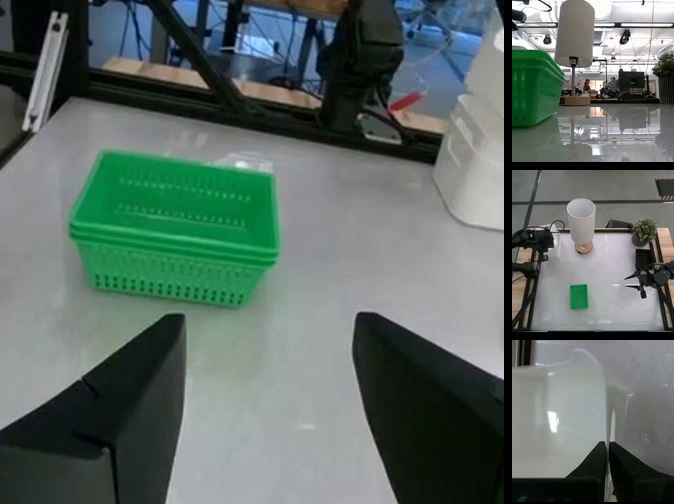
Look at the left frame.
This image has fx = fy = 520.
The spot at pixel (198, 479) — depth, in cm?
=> ~29.7cm
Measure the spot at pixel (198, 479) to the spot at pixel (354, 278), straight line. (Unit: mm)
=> ~244mm
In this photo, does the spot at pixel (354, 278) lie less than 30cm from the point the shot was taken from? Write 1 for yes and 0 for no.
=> 0
